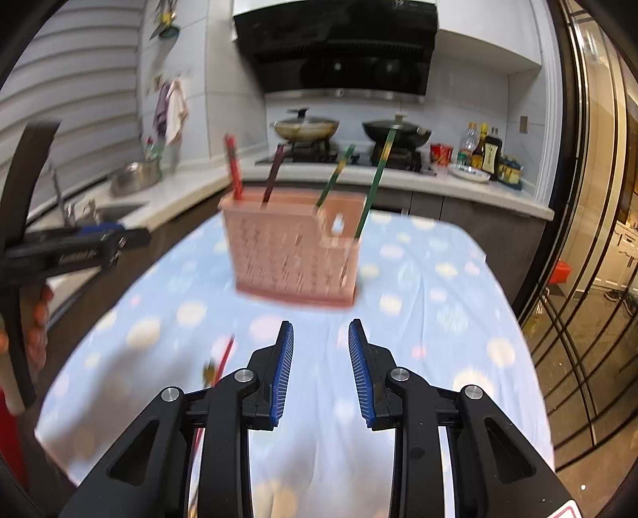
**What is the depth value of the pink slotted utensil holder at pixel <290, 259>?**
31.3 centimeters

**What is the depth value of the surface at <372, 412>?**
6.1 centimeters

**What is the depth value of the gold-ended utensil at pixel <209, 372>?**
24.8 centimeters

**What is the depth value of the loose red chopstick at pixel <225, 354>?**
27.3 centimeters

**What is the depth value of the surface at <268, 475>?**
15.9 centimeters

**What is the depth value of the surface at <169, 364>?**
25.1 centimeters

